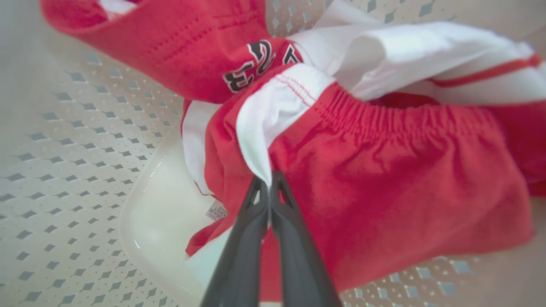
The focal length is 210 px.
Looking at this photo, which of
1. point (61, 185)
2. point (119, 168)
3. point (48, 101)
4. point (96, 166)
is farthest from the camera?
point (119, 168)

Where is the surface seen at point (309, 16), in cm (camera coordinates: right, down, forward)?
(2.5, -10.4, 14.3)

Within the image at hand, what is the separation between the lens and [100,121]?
0.489 ft

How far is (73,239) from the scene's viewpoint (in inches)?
6.41

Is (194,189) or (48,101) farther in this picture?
(194,189)

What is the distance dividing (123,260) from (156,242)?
0.105 ft

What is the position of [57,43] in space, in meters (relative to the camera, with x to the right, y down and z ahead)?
(-0.111, -0.062, 0.098)

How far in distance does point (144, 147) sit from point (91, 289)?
12.8 centimetres

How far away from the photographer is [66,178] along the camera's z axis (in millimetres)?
148

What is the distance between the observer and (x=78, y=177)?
15.7 centimetres

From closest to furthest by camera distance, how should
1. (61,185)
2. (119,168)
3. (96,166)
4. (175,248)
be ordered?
(61,185), (96,166), (119,168), (175,248)

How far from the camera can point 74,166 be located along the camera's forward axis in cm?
14.9

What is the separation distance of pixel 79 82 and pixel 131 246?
165 mm

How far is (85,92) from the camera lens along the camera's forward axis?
0.419 ft

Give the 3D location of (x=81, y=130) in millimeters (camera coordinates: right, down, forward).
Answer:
(-136, -23, 140)

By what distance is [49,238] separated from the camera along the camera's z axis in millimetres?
145

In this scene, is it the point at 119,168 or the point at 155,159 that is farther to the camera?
the point at 155,159

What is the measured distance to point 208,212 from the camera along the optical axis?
22.3 centimetres

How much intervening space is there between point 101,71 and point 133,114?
5.0cm

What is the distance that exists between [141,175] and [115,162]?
3.6 centimetres

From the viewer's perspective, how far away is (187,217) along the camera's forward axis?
221 millimetres

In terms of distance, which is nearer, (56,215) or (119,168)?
(56,215)

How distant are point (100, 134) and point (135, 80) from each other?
0.050 m
